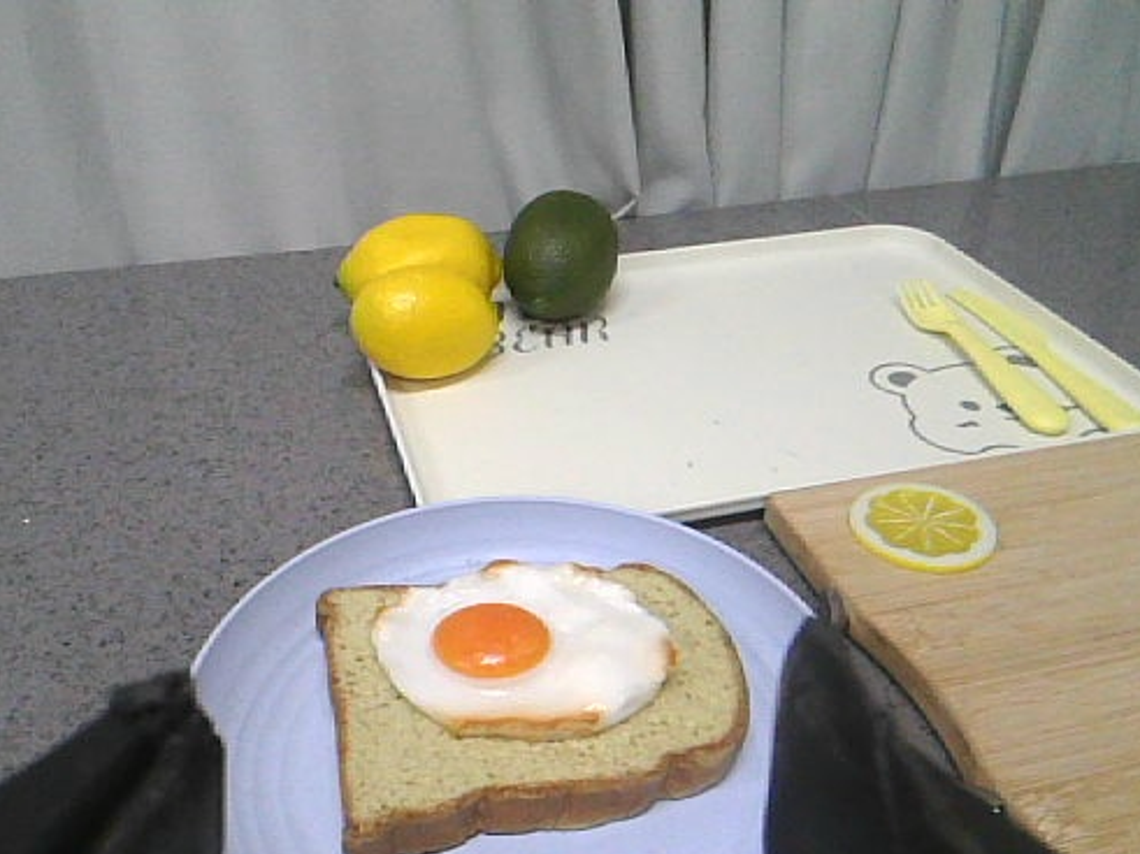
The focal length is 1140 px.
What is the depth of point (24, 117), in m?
0.67
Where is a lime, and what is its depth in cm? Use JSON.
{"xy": [560, 244], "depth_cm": 62.7}
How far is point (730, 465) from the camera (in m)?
0.54
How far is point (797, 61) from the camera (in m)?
0.78
